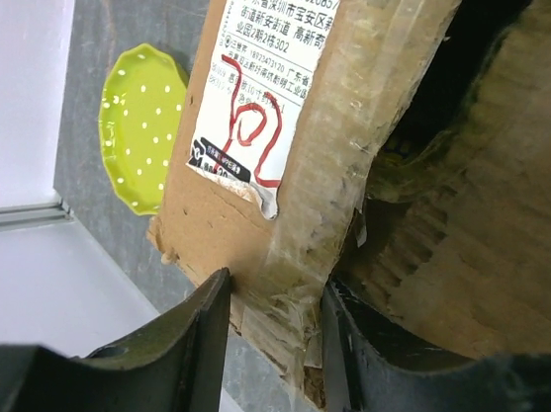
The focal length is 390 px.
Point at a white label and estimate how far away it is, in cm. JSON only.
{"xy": [275, 28], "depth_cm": 11.3}
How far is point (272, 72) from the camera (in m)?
0.116
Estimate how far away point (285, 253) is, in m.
0.124
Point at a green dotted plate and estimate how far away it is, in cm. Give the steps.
Location: (145, 83)
Endpoints: (119, 198), (154, 49)
Size in pixels = sqrt((154 - 119)^2 + (198 - 49)^2) = 153 px
True size: about 19.1 cm
Depth = focal length * true size / size in pixels = 390 * 19.1 / 153 = 48.7 cm
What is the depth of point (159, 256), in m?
0.509
